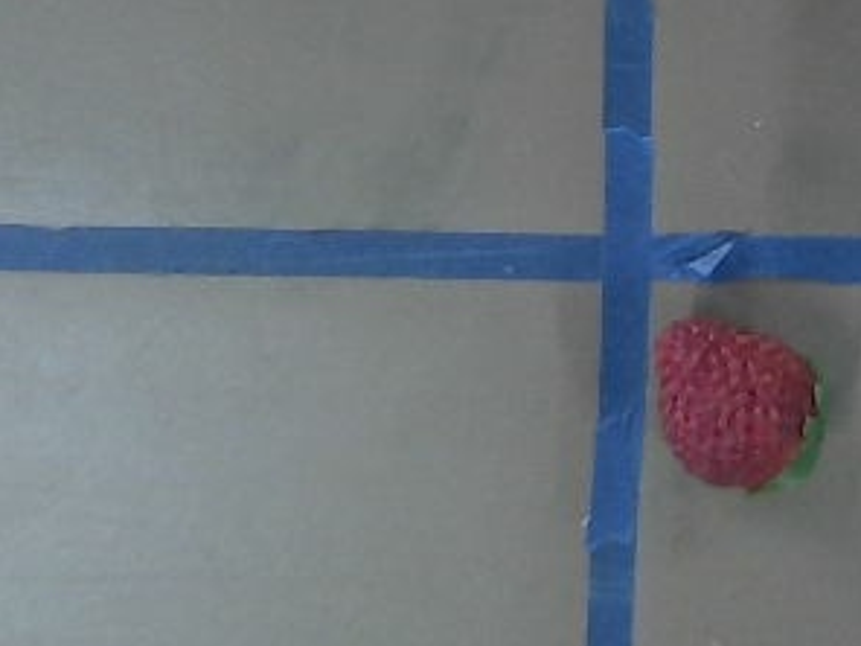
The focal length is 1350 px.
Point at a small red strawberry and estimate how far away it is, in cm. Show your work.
Position in the image: (740, 400)
Edges: (661, 405), (818, 405)
Size in the image = 818 − 661 = 157 px
Actual size ≈ 3.0 cm
Distance from the camera = focal length × actual size / size in the image = 1350 × 3.0 / 157 = 25.8 cm
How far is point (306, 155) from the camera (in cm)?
27.8
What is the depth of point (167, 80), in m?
0.276
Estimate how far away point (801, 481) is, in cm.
28.8
